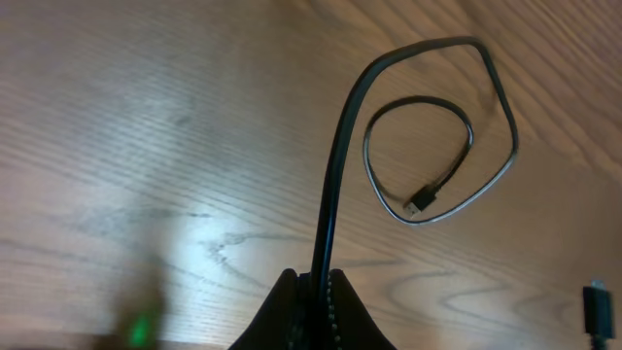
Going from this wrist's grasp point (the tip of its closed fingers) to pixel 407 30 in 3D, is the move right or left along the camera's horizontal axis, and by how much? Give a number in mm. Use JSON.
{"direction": "right", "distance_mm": 74}

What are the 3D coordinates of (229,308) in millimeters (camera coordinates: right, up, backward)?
(-88, -140, -330)

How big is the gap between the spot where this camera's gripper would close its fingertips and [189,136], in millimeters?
185

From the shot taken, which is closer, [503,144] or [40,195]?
[40,195]

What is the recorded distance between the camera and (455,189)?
0.330 metres

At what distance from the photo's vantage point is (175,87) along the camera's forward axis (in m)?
0.224

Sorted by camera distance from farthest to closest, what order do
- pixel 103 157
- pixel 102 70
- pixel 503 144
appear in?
1. pixel 503 144
2. pixel 103 157
3. pixel 102 70

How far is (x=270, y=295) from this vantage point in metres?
0.076

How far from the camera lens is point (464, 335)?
46.4cm

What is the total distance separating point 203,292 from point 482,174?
0.310 m

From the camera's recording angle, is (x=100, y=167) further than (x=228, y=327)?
No

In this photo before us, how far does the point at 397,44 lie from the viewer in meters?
0.248

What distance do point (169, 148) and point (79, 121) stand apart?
6.1cm

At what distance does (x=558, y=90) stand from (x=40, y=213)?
1.536 feet

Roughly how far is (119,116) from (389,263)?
11.70 inches

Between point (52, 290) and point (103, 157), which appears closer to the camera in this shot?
point (103, 157)

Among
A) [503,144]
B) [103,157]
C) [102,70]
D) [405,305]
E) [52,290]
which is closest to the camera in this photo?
[102,70]

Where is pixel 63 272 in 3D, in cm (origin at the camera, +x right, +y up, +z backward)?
(-21.4, -8.3, -26.7)

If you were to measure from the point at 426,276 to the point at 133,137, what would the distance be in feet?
1.128

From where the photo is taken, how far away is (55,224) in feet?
0.809

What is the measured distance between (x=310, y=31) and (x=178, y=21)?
90 mm

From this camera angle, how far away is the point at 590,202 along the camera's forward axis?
39.5cm

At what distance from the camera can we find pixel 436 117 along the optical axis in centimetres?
28.6

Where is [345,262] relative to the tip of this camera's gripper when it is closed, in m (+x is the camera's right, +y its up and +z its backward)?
(0.035, -0.060, -0.244)

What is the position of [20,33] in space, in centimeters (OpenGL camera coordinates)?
(-17.8, 8.6, -19.0)

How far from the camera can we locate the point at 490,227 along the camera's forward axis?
0.370 metres

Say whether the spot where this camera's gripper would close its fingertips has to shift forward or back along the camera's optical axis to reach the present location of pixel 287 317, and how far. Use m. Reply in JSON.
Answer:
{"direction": "back", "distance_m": 0.029}
